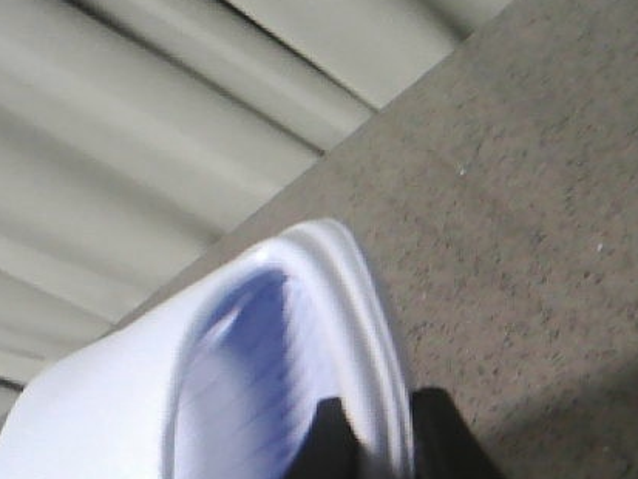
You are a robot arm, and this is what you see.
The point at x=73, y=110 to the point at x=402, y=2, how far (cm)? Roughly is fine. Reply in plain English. In the real scene, the point at x=73, y=110 and the point at x=402, y=2 are separated by 31 centimetres, point to point.
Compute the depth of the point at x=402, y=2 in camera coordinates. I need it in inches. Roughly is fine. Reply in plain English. The range from the camera to the point at x=402, y=2 is 23 inches.
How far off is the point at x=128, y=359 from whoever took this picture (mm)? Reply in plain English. From where the picture was taken, the point at x=128, y=359 is about 175 millimetres away.
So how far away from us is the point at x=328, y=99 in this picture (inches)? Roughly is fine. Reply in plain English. The point at x=328, y=99 appears at a camera distance of 26 inches.
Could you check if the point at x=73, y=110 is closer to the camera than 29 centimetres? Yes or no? No.
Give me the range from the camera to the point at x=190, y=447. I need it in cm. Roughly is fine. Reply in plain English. Looking through the camera, the point at x=190, y=447 is about 19 centimetres away.
